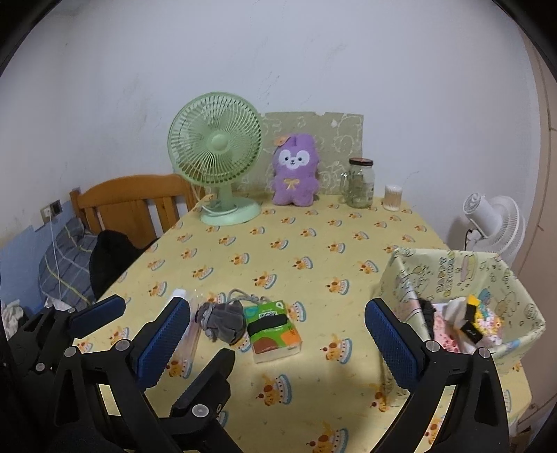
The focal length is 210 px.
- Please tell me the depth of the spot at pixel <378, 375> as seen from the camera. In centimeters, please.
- 18.3 cm
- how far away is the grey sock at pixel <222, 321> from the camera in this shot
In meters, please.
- 0.232 m
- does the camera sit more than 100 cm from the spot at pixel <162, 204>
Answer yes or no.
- no
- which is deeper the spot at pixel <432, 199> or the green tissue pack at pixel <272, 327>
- the spot at pixel <432, 199>
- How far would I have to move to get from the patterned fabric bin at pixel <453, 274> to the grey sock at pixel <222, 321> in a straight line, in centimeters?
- 30.4 cm
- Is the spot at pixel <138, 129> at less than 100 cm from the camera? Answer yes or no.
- yes
